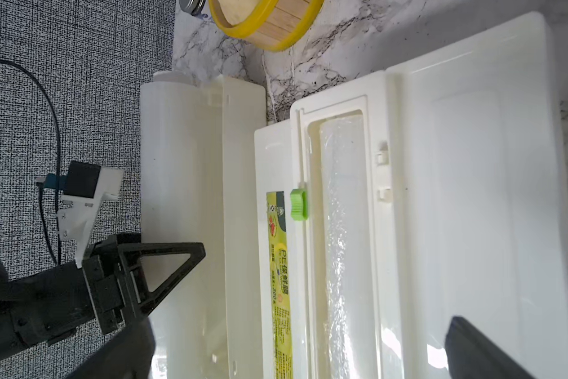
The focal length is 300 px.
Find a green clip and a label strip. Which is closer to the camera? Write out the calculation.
Green clip: pixel (299, 205), depth ≈ 22.3 cm
Label strip: pixel (280, 291), depth ≈ 31.5 cm
Compare the depths: 22.3 < 31.5
Closer to the camera: green clip
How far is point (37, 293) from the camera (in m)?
0.256
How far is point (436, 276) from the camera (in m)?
0.152
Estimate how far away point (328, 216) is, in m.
0.211
